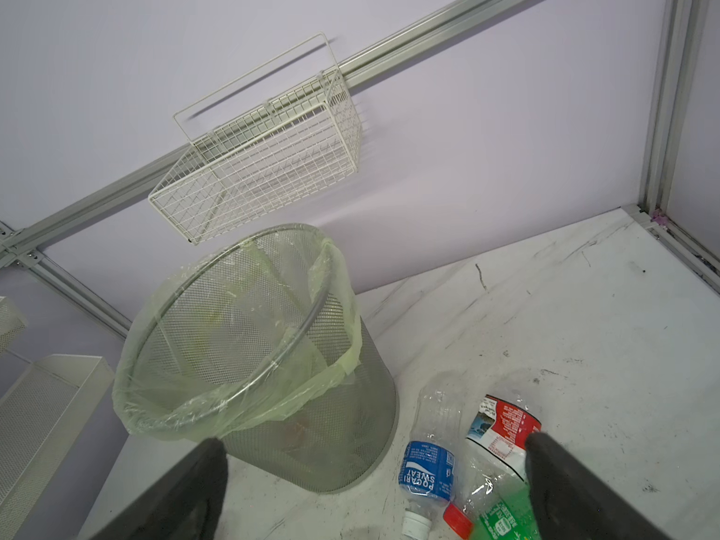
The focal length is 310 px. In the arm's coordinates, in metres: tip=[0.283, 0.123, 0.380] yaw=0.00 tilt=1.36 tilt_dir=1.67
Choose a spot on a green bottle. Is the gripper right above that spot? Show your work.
Green bottle: at (505, 537)
Spot straight below the gripper: below the picture
Error right in the picture ≈ 0.001 m
Error up in the picture ≈ 0.040 m
Picture right, in the arm's axes = (cos(yaw), sin(yaw)) = (cos(0.00), sin(0.00)) = (1.000, 0.000)
Picture up, in the arm's axes = (-sin(yaw), cos(yaw)) = (0.000, 1.000)
Move = error right × picture right + error up × picture up = 0.001 × (1.000, 0.000) + 0.040 × (0.000, 1.000) = (0.001, 0.040) m
Goal = tip + move = (0.283, 0.123) + (0.001, 0.040) = (0.284, 0.163) m
Length of the move = √(0.001² + 0.040²) = 0.040 m
Lined up (within 0.02 m)? 0.040 ≥ 0.02, so no
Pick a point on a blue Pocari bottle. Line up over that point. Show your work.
Blue Pocari bottle: at (428, 463)
Spot straight below the gripper: below the picture
Error right in the picture ≈ -0.066 m
Error up in the picture ≈ 0.111 m
Picture right, in the arm's axes = (cos(yaw), sin(yaw)) = (cos(0.00), sin(0.00)) = (1.000, 0.000)
Picture up, in the arm's axes = (-sin(yaw), cos(yaw)) = (0.000, 1.000)
Move = error right × picture right + error up × picture up = -0.066 × (1.000, 0.000) + 0.111 × (0.000, 1.000) = (-0.066, 0.111) m
Goal = tip + move = (0.283, 0.123) + (-0.066, 0.111) = (0.217, 0.234) m
Length of the move = √((-0.066)² + 0.111²) = 0.129 m
Lined up before moving (within 0.02 m)? 0.129 ≥ 0.02, so no
